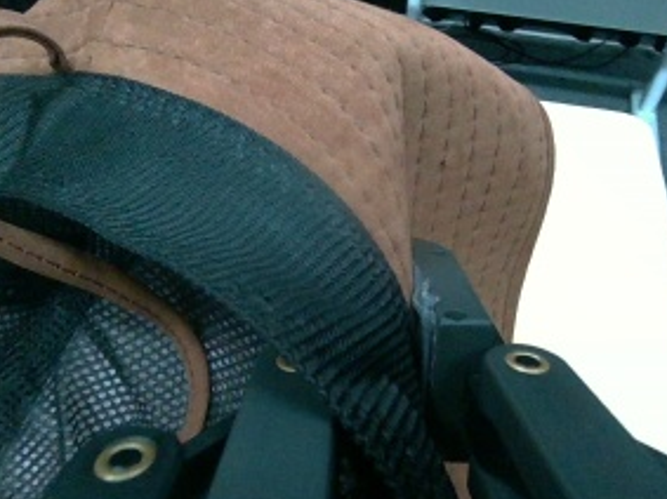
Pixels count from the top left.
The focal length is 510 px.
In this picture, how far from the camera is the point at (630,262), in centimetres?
33.0 cm
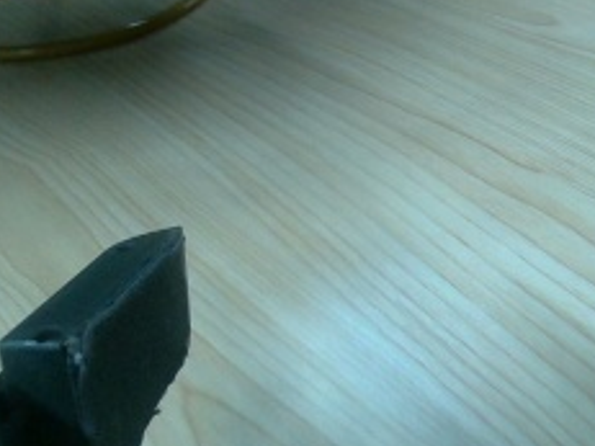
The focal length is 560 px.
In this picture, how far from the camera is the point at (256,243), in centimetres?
17.0 cm
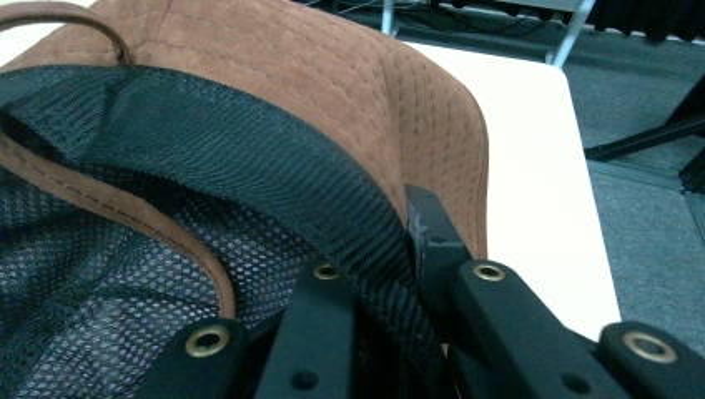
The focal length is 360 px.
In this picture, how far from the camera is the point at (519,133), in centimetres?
33.9 cm
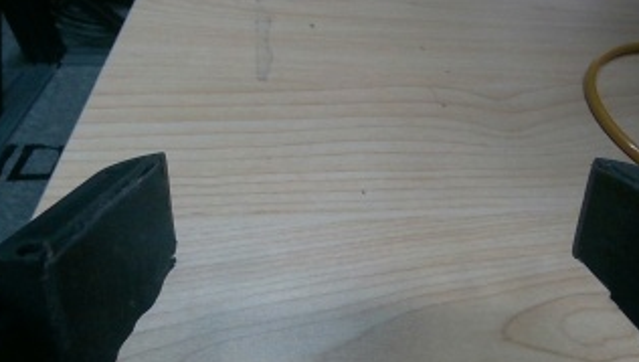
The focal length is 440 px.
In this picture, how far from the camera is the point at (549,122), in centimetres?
21.3 cm
